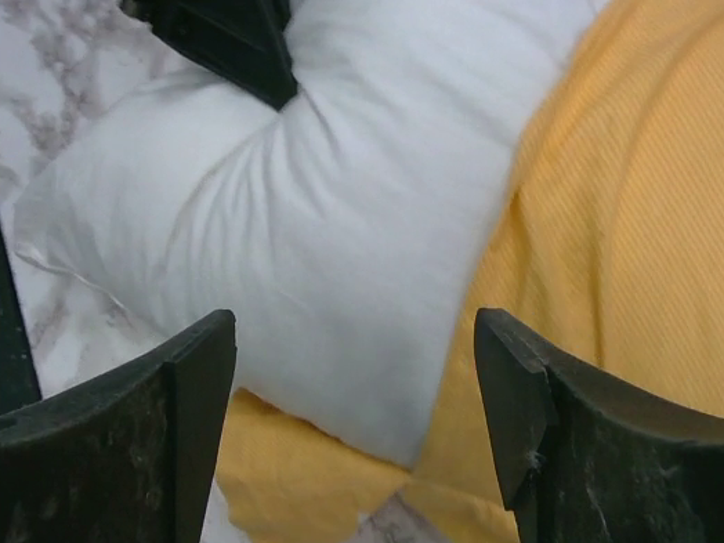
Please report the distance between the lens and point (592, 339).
Measured from the camera, point (592, 339) is 19 cm away.

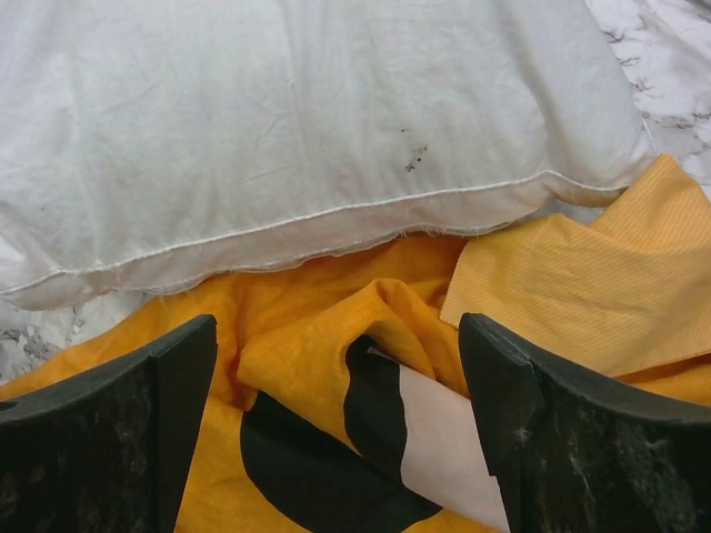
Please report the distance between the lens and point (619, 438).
Measured from the camera, point (619, 438) is 6 cm away.

